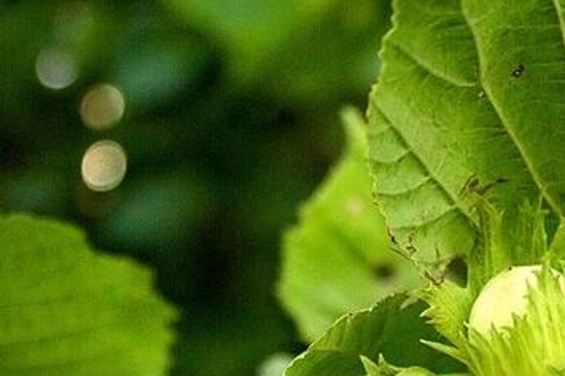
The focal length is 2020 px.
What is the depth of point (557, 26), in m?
0.253
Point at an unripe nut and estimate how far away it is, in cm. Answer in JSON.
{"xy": [527, 343], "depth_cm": 24.6}
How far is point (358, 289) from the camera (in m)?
0.375
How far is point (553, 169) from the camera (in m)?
0.265
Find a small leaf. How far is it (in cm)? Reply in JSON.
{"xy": [341, 246], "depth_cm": 37.4}
